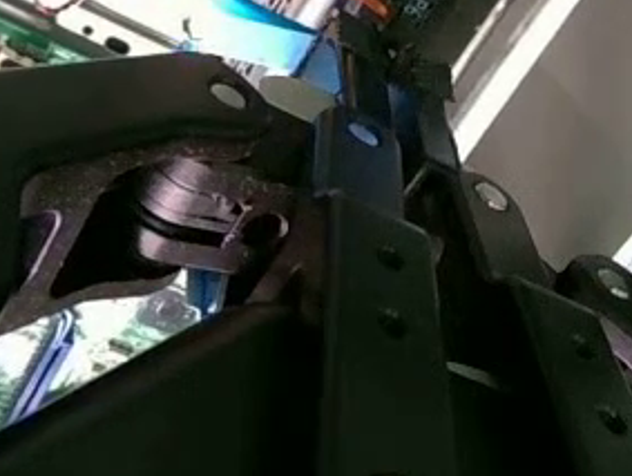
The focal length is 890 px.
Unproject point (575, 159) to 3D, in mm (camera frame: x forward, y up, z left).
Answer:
(244, 22, -72)

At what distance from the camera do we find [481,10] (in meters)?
0.16

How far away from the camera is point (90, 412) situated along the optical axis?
0.07m

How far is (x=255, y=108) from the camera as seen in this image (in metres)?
0.11

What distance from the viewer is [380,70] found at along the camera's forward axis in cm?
14.6

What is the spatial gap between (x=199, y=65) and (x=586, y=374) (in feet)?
0.19

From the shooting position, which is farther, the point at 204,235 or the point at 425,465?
the point at 204,235

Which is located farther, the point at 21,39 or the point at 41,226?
the point at 21,39

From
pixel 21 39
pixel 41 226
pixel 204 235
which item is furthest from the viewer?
pixel 21 39

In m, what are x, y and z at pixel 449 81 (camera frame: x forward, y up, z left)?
(0.153, 0.028, -0.024)

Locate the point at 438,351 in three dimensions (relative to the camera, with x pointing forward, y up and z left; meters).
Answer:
(0.084, -0.011, -0.011)

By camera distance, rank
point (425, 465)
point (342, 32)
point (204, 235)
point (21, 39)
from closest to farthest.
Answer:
point (425, 465)
point (204, 235)
point (342, 32)
point (21, 39)

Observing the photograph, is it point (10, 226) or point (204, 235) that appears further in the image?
point (204, 235)

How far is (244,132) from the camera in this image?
106mm

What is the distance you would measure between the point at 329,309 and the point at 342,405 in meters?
0.01

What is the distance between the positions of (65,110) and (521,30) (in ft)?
0.34

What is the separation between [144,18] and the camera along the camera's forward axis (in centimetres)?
30.5

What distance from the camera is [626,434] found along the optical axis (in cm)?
8.6

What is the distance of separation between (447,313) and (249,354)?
36 millimetres

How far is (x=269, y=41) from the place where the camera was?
153 millimetres

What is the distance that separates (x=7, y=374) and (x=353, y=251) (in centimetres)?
32.0

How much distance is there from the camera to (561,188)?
0.804 ft

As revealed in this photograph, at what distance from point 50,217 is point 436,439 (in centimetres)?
4.5
